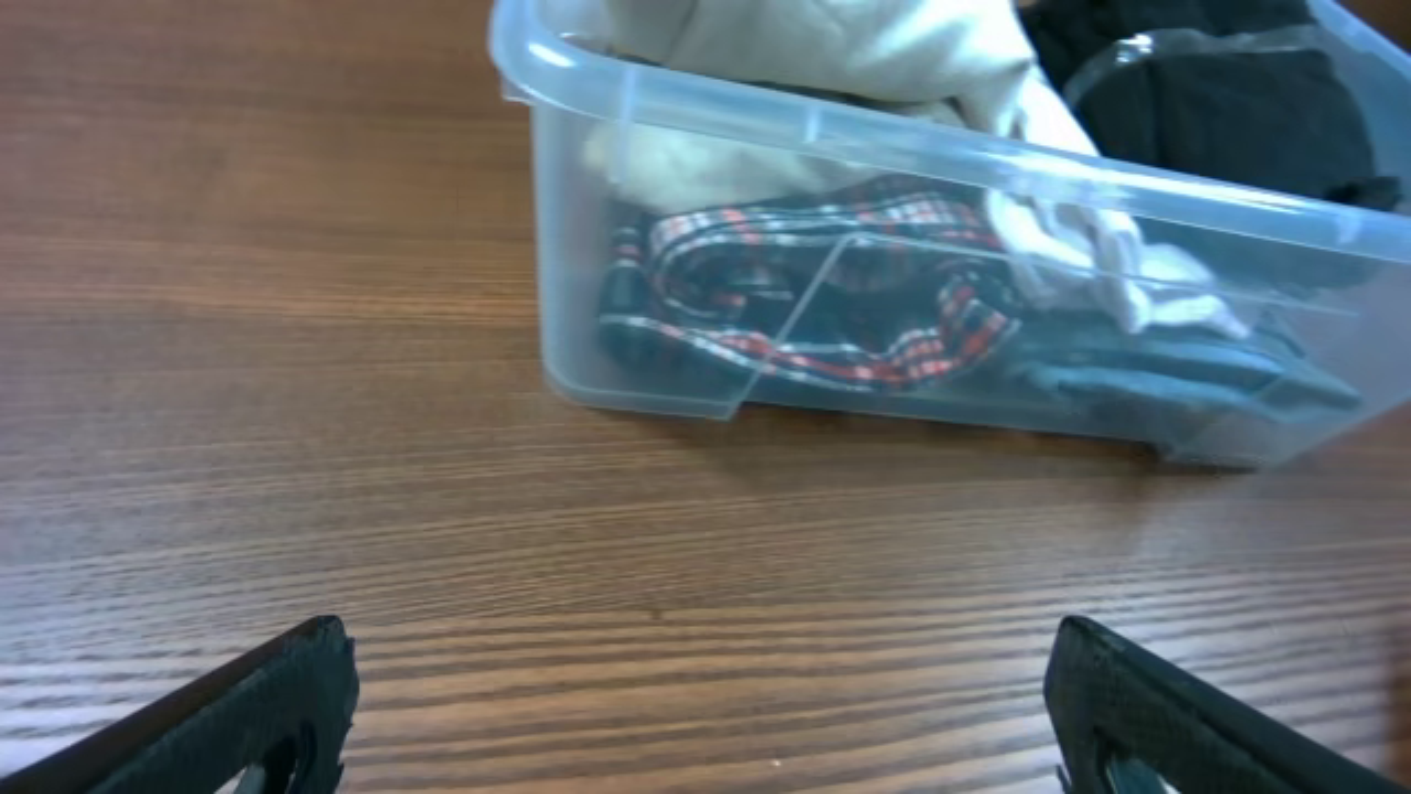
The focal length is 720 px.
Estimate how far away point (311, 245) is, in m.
0.284
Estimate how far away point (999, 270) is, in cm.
21.9
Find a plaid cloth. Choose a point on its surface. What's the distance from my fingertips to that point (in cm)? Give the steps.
Where the fingertips would meet: pixel (701, 652), depth ~ 9.5 cm
Plaid cloth: pixel (909, 316), depth ~ 23.6 cm
Ahead = object depth - fingertip depth = 23.6 - 9.5 = 14.1 cm
Right of the fingertips ~ 6.7 cm
Down from the fingertips ~ -6.1 cm
Straight-line distance = sqrt(ahead**2 + right**2 + down**2) = sqrt(14.1**2 + 6.7**2 + (-6.1)**2) = 16.8 cm
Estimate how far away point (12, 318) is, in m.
0.234
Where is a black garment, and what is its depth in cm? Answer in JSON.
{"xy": [1246, 120], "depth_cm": 27.7}
